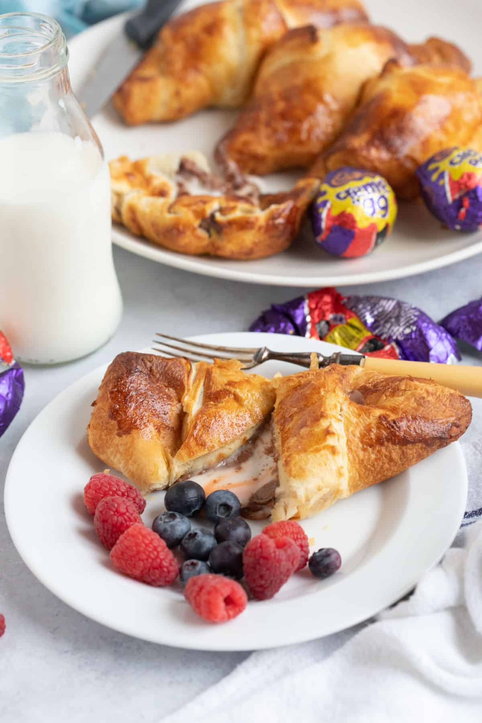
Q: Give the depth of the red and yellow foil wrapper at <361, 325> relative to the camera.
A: Around 59.7 cm.
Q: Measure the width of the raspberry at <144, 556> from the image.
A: About 1.9 cm across.
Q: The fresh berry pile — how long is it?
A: It measures roughly 9.9 cm.
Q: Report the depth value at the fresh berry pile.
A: Its depth is about 47.0 cm.
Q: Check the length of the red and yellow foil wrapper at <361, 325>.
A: close to 9.5 cm
